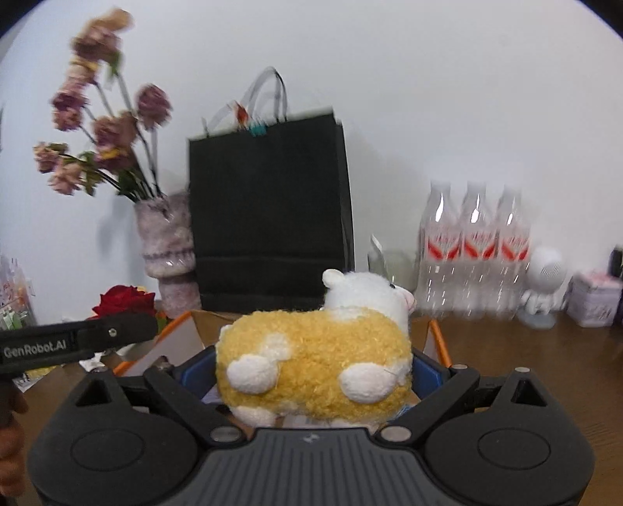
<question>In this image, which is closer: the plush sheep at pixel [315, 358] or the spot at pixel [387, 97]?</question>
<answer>plush sheep at pixel [315, 358]</answer>
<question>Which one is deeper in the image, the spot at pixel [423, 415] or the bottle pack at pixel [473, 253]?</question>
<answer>bottle pack at pixel [473, 253]</answer>
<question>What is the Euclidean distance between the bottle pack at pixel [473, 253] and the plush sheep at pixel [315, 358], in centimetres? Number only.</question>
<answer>39.4</answer>
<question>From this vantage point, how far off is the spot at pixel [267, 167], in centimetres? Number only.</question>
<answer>38.8</answer>
